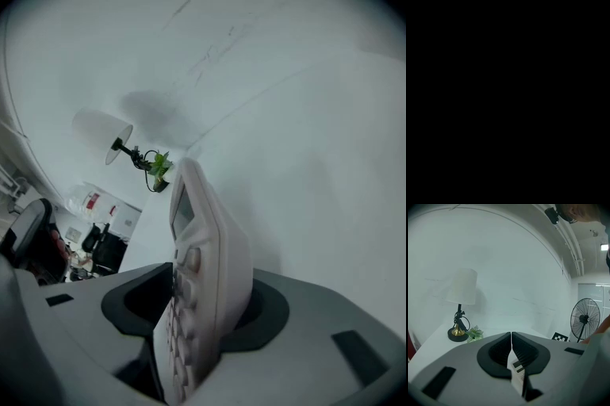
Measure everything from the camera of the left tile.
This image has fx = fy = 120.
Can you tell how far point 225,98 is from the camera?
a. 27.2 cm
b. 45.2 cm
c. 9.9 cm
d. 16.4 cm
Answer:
a
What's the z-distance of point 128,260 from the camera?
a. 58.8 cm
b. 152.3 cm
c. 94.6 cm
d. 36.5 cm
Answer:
d
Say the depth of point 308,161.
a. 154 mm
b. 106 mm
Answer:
b
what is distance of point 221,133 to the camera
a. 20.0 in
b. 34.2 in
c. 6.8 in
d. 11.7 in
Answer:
d
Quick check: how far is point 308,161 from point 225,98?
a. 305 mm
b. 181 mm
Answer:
a
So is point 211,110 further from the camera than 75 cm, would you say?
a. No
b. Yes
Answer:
a
